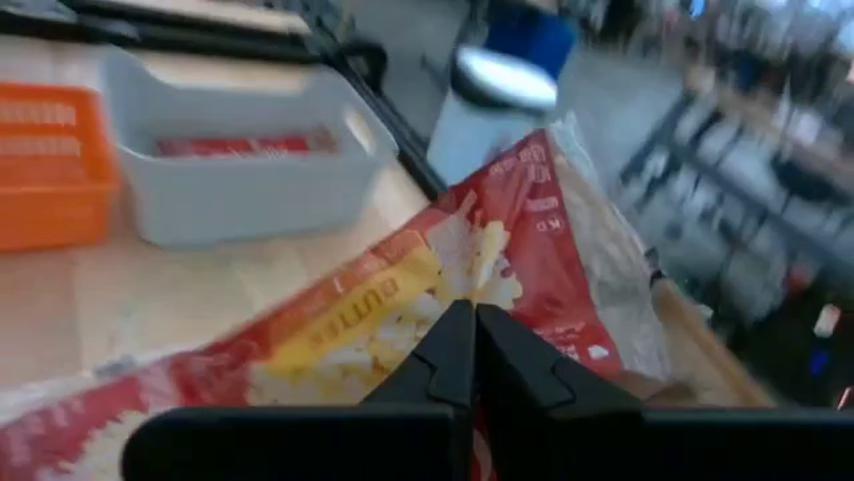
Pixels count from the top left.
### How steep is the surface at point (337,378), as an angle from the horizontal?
Roughly 47 deg.

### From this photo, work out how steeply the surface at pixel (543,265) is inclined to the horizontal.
Roughly 27 deg.

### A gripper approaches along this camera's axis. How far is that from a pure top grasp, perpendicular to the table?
Roughly 50 deg.

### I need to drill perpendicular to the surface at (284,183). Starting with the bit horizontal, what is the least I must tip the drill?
Roughly 2 deg.

